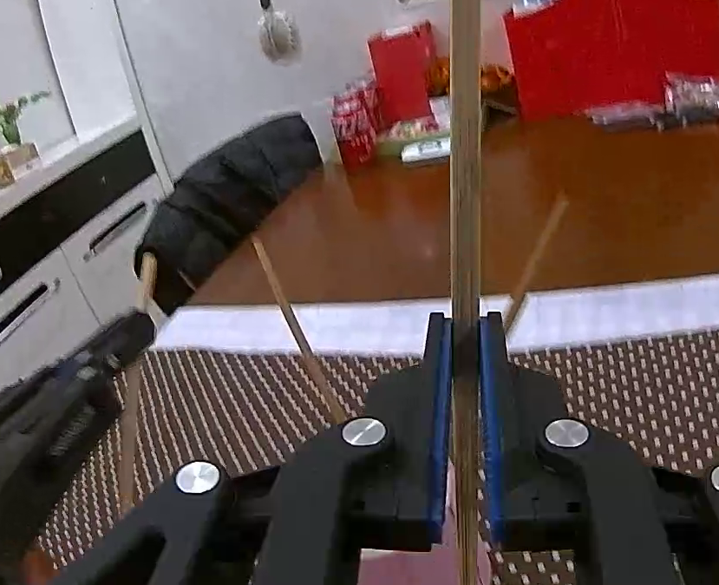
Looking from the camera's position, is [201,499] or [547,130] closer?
[201,499]

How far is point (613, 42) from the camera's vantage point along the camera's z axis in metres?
0.77

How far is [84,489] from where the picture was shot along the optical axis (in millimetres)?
429

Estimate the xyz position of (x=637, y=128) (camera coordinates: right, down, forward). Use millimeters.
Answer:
(446, -257, 750)

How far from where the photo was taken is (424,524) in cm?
6.8

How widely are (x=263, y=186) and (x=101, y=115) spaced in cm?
87.1

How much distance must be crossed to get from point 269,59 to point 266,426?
3.383ft

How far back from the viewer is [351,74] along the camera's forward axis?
1.17m

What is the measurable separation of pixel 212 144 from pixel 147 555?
1469 mm

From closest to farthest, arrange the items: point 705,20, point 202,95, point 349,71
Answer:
point 705,20, point 349,71, point 202,95

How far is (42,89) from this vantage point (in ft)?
4.24

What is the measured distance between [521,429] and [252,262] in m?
0.67

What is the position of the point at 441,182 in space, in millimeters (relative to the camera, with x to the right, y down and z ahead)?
(123, -164, 781)

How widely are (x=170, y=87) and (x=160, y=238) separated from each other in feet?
2.55

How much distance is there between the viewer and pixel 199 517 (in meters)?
0.07

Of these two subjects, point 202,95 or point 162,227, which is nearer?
point 162,227

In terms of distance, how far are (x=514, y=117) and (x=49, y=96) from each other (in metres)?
1.36

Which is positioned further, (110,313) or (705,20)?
(110,313)

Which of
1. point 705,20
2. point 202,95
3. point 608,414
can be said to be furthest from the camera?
point 202,95

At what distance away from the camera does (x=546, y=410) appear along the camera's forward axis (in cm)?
8.6

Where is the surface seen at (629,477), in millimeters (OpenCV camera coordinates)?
(35, 27, 64)

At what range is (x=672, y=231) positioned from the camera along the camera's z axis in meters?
0.49

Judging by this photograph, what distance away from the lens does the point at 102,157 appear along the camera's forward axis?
1311 millimetres
